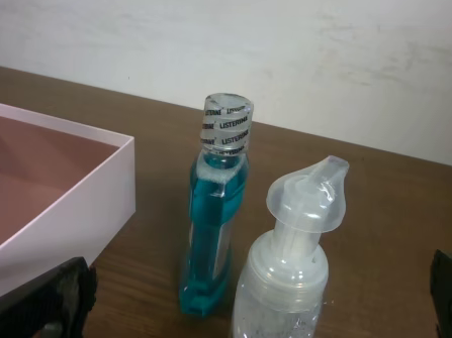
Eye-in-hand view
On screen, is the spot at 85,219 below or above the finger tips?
Above
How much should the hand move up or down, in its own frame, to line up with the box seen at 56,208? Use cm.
Down by 5.3cm
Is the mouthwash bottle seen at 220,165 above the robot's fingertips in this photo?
Yes
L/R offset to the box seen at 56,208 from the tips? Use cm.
Left by 13.0cm
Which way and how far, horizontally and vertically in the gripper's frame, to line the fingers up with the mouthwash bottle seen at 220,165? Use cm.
Left by 1.8cm, then down by 2.2cm
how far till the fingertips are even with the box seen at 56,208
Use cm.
Roughly 11.2cm
